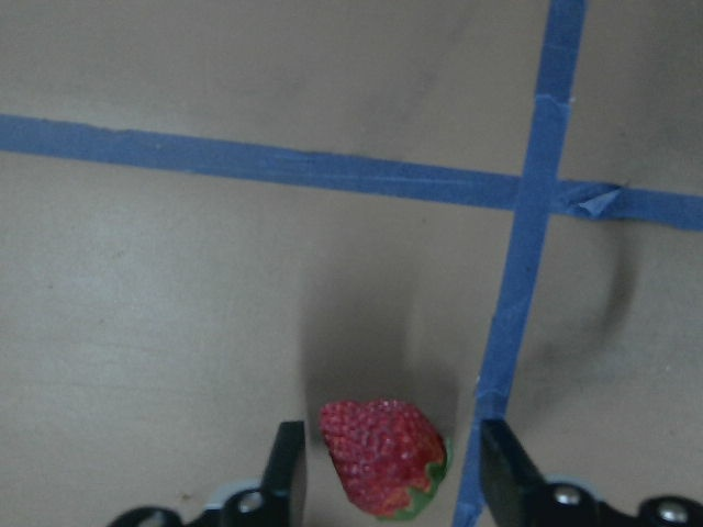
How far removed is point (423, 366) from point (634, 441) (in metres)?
0.074

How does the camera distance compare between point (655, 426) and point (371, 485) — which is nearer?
point (371, 485)

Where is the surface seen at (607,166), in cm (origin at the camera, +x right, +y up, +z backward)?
(7.2, 2.8, -14.4)

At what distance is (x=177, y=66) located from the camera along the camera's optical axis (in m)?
0.137

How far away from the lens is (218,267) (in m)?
0.149

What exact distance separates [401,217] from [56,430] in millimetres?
126

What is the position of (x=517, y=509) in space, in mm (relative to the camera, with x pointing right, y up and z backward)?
(39, -57, -119)

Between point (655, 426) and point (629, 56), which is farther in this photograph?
point (655, 426)

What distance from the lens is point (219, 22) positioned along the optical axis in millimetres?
134

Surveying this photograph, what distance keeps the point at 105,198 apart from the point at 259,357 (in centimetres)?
6.4

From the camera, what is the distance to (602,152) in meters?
0.143

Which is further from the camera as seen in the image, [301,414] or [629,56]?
[301,414]

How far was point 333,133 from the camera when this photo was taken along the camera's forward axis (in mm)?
141

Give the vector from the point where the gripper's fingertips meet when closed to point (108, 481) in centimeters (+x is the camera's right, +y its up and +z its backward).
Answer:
(-9.1, -1.2, -0.3)

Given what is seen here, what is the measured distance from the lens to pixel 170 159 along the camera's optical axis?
0.466 feet

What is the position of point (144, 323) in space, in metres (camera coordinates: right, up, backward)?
(-0.062, -0.017, -0.152)

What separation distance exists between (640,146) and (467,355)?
7.7 centimetres

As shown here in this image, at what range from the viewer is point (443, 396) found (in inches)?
6.27

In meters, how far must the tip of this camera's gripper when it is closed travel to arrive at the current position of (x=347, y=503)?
0.026

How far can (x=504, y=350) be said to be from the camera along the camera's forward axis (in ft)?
0.511

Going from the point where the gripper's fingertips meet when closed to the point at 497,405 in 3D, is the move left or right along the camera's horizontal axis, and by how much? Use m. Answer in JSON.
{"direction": "right", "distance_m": 0.033}

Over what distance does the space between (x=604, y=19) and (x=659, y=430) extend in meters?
0.126

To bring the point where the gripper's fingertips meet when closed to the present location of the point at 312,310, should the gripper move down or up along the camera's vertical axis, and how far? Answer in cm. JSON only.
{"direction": "up", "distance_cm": 4.4}

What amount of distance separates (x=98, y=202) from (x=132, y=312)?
0.109 feet

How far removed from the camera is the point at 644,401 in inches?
6.32
